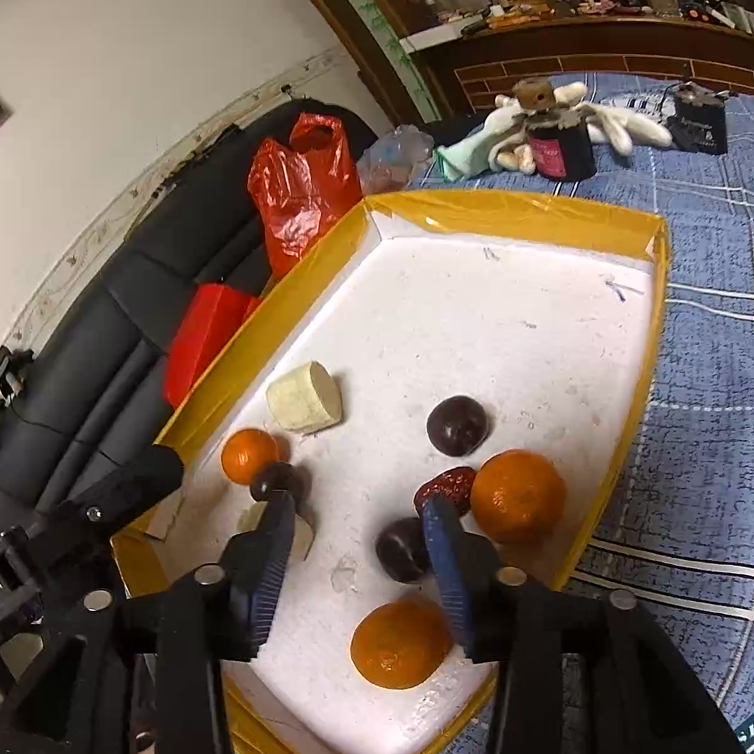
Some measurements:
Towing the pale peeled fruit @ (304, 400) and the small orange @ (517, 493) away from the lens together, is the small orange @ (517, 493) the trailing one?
Yes
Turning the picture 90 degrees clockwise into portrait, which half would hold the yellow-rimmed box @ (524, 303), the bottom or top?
Bottom
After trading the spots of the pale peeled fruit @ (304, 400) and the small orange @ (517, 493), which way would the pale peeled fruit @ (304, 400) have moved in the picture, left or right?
Right
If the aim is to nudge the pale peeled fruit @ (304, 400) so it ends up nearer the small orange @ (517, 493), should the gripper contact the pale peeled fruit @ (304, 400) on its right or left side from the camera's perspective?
Left
